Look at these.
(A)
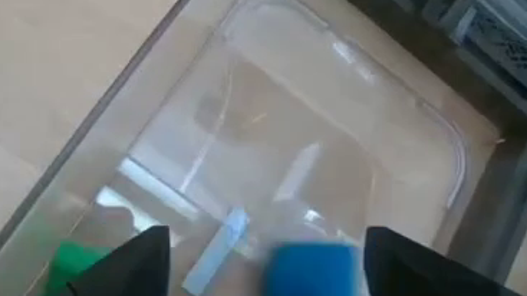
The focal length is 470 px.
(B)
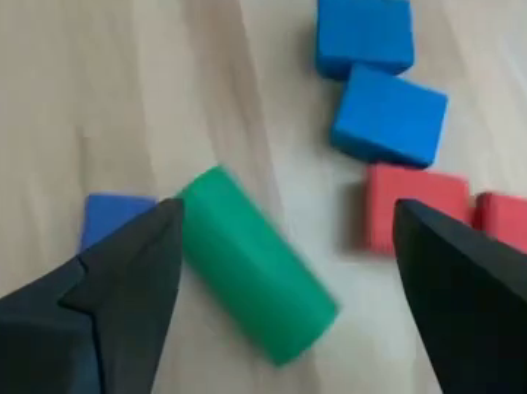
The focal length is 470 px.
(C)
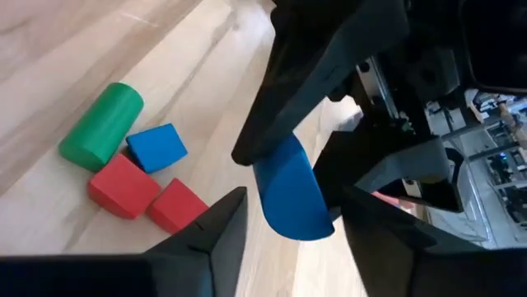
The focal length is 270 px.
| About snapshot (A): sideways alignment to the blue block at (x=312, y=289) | 2.3cm right |
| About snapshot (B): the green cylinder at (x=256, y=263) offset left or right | 0.8cm left |
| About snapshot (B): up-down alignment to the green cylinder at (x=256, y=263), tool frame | 3.5cm down |
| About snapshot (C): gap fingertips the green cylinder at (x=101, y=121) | 14.4cm |
